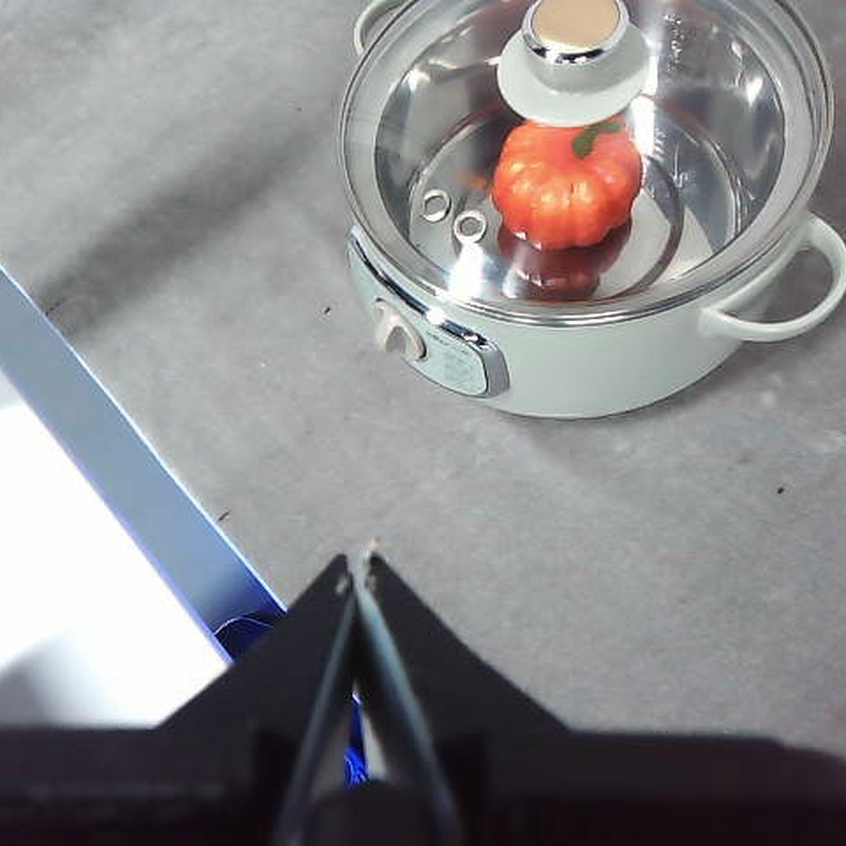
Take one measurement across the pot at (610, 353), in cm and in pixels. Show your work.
Actual size ≈ 21.5 cm
Edge pixels: (351, 209), (808, 209)
Apparent size = 808 − 351 = 457 px
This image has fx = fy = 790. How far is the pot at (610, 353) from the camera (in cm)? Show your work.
Depth = focal length × actual size / apparent size = 790 × 21.5 / 457 = 37.2 cm
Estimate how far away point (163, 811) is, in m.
0.052
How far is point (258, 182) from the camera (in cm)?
60.4
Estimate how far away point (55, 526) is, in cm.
52.5
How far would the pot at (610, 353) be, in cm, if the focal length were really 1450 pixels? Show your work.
Depth = focal length × actual size / apparent size = 1450 × 21.5 / 457 = 68.2 cm
